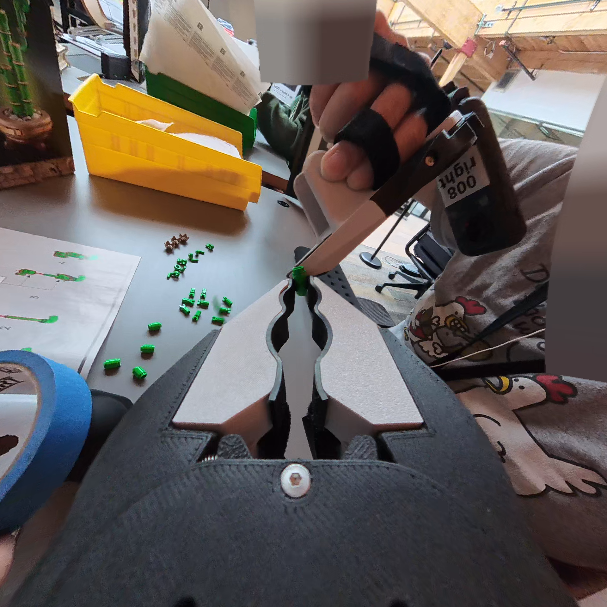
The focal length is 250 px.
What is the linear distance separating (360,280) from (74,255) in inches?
77.80

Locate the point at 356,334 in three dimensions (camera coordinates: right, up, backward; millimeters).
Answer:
(19, -11, -93)

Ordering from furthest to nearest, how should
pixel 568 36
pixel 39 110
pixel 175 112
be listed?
1. pixel 568 36
2. pixel 175 112
3. pixel 39 110

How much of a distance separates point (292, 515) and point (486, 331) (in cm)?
32.3

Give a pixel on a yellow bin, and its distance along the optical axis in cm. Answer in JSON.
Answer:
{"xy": [164, 154], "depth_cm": 42.7}

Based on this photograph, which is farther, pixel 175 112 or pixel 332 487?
pixel 175 112

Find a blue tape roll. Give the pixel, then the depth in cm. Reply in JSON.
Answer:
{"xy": [49, 410], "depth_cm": 12.9}

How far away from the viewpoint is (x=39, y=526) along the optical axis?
149mm

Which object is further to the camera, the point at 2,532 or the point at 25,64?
the point at 25,64

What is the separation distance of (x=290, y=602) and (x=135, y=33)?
1.267 metres

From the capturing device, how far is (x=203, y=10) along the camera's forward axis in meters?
0.553

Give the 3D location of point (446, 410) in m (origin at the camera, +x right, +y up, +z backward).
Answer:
(0.038, -0.028, -0.067)

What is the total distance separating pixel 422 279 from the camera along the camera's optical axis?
2.476 metres

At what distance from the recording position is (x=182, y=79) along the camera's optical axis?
25.46 inches

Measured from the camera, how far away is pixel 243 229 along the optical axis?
0.495 m

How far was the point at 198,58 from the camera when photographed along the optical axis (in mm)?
617

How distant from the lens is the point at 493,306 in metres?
0.299

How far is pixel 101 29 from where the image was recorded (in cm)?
90.3

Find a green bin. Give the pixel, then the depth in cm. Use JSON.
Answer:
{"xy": [203, 101], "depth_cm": 68.3}

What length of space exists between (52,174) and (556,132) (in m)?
6.768
